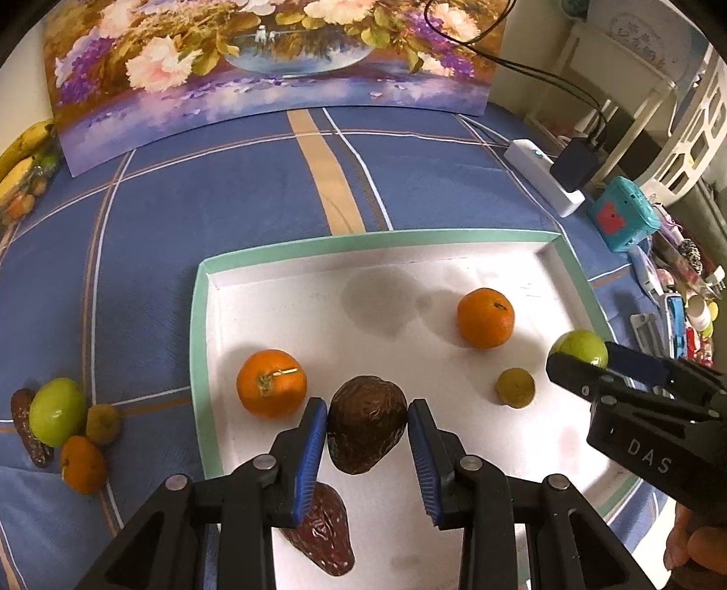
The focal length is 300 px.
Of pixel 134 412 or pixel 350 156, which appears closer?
pixel 134 412

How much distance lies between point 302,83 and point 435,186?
20.3 cm

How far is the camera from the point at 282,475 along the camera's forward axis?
6.7cm

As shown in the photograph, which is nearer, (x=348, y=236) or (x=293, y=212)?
(x=348, y=236)

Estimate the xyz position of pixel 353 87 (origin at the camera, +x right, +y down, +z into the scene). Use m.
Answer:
(-0.013, -0.259, 0.306)

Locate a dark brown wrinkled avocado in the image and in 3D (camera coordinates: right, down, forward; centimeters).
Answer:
(366, 422), at (0.1, 4.9, 10.6)

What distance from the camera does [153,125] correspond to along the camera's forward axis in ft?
0.785

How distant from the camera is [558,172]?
0.927ft

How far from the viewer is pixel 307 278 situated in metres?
0.191

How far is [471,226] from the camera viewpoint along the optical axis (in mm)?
243

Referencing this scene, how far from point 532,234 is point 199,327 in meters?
0.255

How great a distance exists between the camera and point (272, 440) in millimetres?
140

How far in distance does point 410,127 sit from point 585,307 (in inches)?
10.80

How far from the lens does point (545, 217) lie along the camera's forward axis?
0.275m

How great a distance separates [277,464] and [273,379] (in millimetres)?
63

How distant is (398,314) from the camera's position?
0.190m

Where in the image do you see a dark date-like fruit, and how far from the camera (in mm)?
(322, 529), 101 mm

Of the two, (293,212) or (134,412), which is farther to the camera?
(293,212)

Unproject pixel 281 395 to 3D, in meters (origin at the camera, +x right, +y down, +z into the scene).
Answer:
(-0.038, 0.046, 0.128)

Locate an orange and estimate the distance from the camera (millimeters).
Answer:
(271, 383), 128 millimeters
